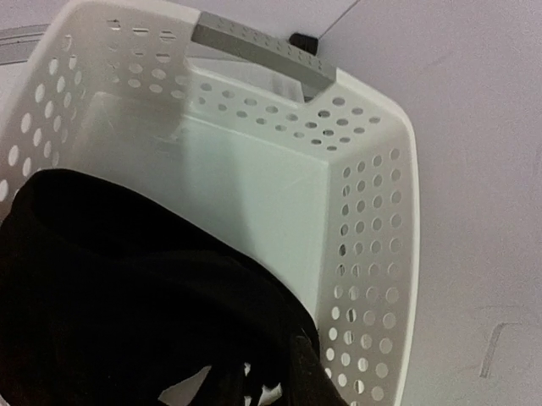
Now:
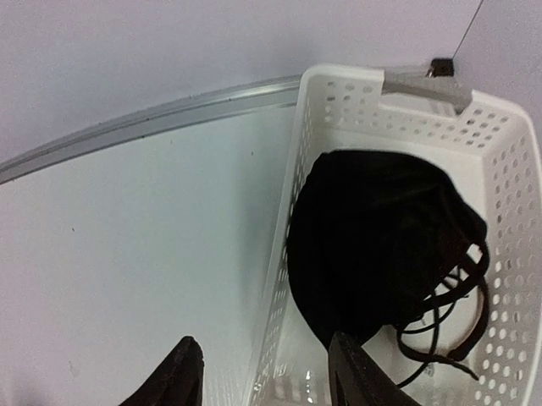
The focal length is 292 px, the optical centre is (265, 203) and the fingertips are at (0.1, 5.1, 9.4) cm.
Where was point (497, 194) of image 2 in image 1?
[344, 215]
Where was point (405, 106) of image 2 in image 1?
[227, 74]
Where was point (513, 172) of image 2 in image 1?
[373, 193]
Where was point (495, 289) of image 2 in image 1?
[330, 342]
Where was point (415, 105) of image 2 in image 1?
[244, 74]
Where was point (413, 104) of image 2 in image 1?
[241, 73]
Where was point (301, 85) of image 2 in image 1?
[57, 17]
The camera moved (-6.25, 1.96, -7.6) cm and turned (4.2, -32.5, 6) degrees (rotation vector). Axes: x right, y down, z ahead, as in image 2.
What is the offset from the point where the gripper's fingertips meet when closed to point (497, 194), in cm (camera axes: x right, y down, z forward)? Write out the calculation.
Match in image 1: (344, 215)
Lens distortion: too large to triangulate
Estimated depth: about 21.8 cm
Right of the camera: about 22.2 cm
Down from the camera: about -0.9 cm
Offset = (right, down, depth) - fingertips = (22.2, -0.9, 21.8) - (0.1, 5.1, 9.4) = (22.1, -6.0, 12.4) cm
Between the fingers? no
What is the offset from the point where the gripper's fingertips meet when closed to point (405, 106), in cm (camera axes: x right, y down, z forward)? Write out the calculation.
Match in image 1: (227, 74)
Lens distortion: too large to triangulate
Estimated depth: about 22.1 cm
Right of the camera: about 12.0 cm
Down from the camera: about -8.3 cm
Offset = (right, down, depth) - fingertips = (12.0, -8.3, 22.1) - (0.1, 5.1, 9.4) = (11.9, -13.4, 12.7) cm
Between the fingers? no
